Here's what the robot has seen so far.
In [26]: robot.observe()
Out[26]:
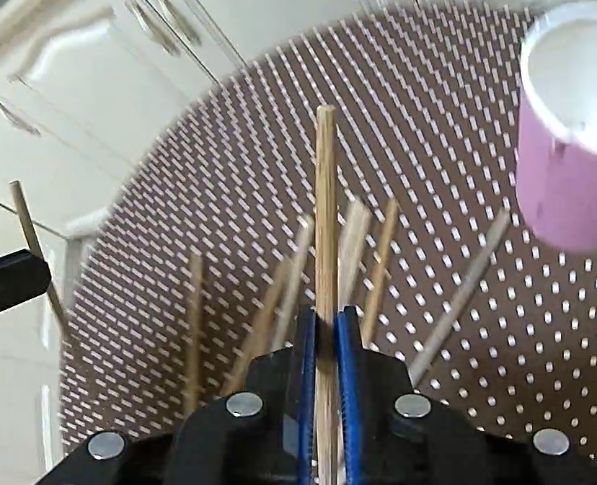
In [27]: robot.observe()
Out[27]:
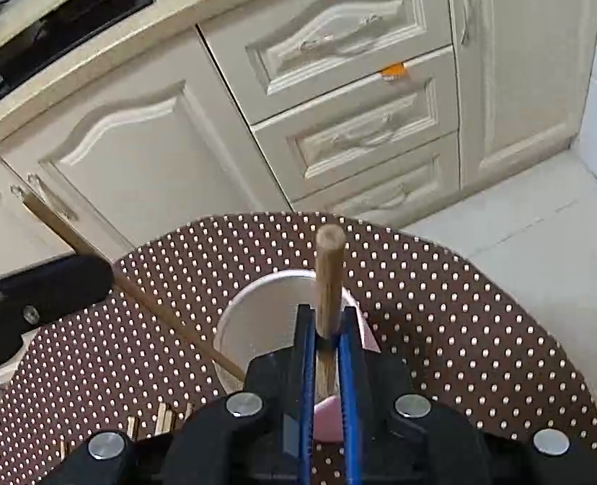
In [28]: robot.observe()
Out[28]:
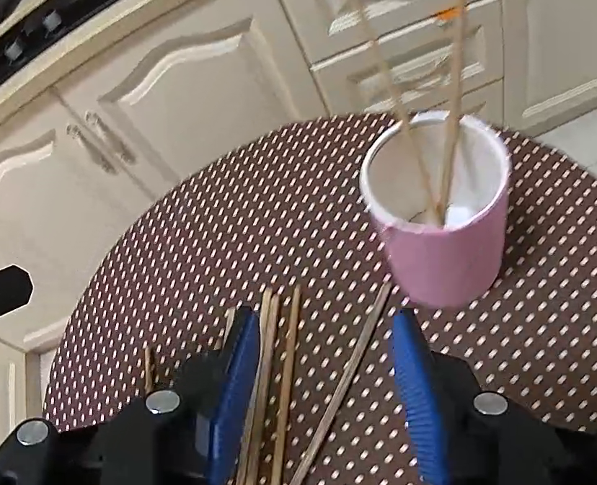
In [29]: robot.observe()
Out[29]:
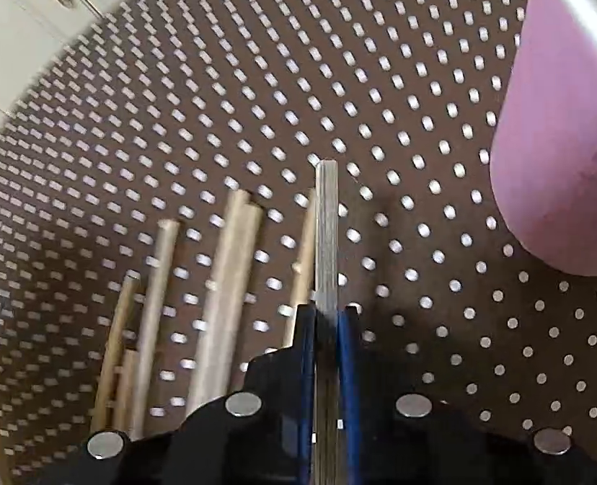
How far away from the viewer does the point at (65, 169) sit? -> 212 mm.
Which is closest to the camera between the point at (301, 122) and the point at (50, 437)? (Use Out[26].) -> The point at (301, 122).
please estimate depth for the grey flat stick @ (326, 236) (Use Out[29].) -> 131 mm.
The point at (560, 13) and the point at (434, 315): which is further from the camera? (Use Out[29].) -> The point at (434, 315).
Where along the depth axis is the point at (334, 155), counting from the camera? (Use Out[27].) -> 848 mm.
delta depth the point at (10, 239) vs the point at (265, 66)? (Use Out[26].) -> 772 mm.
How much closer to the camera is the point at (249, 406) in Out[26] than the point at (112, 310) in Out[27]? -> 319 mm.
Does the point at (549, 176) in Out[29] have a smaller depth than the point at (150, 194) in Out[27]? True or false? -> True.
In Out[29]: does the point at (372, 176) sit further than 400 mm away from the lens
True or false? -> False.
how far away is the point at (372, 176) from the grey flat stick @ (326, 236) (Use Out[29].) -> 45 mm.
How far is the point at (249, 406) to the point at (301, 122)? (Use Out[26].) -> 266 mm.
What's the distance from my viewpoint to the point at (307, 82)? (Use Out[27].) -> 696 mm.
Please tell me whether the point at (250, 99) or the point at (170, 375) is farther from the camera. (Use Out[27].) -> The point at (250, 99).
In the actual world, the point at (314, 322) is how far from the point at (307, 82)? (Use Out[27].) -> 647 mm.
